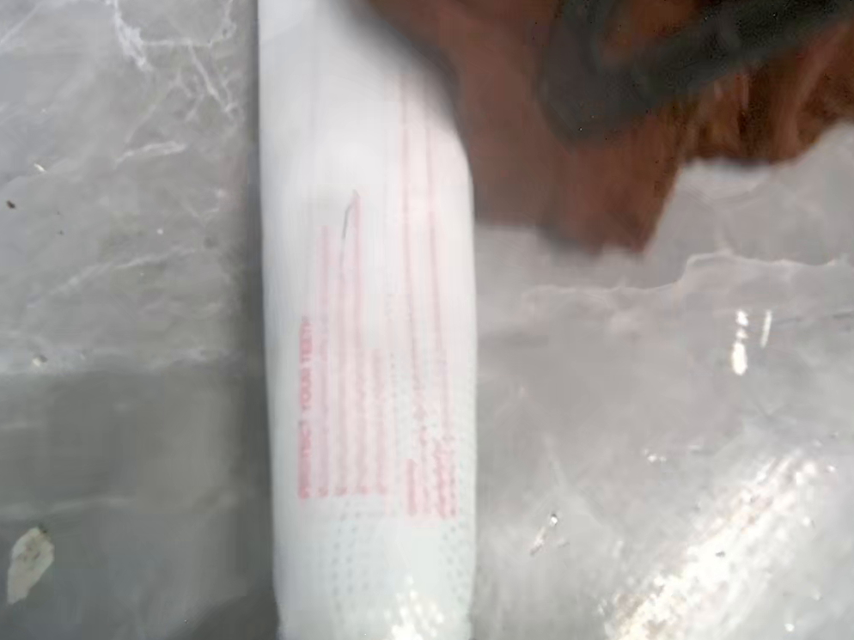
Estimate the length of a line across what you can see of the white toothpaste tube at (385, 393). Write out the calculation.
Physical span: about 3.4 cm
Endpoints: (268, 398), (475, 390)
Span in pixels = sqrt((475 - 268)^2 + (398 - 390)^2) = 207 px
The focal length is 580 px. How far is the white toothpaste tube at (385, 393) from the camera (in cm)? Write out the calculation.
Depth = focal length * physical span / span in pixels = 580 * 3.4 / 207 = 9.5 cm
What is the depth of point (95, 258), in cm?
12.7
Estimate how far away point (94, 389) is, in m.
0.121
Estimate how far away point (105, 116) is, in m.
0.134
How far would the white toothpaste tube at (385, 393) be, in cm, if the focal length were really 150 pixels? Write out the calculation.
Depth = focal length * physical span / span in pixels = 150 * 3.4 / 207 = 2.5 cm
